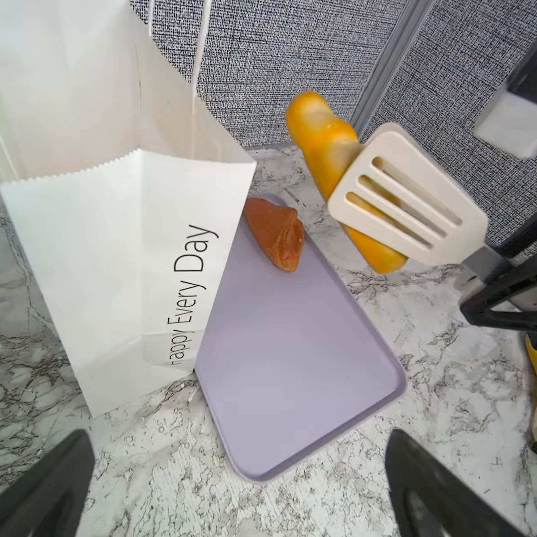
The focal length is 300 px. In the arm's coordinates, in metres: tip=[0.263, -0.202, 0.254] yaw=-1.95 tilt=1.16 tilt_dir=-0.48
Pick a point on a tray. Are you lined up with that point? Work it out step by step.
Tray: pixel (296, 363)
Spot straight below the gripper: (173, 506)
Error right in the picture ≈ 0.139 m
Error up in the picture ≈ 0.142 m
Picture right, in the arm's axes = (cos(yaw), sin(yaw)) = (cos(-1.95), sin(-1.95)) = (-0.370, -0.929)
Picture up, in the arm's axes = (-sin(yaw), cos(yaw)) = (0.929, -0.370)
Move = error right * picture right + error up * picture up = 0.139 * (-0.370, -0.929) + 0.142 * (0.929, -0.370) = (0.080, -0.182) m
Target = tip + move = (0.263, -0.202) + (0.080, -0.182) = (0.343, -0.384) m
Distance to move = sqrt(0.080^2 + (-0.182)^2) = 0.199 m
Lined up (within 0.02 m)? 0.199 >= 0.02, so no
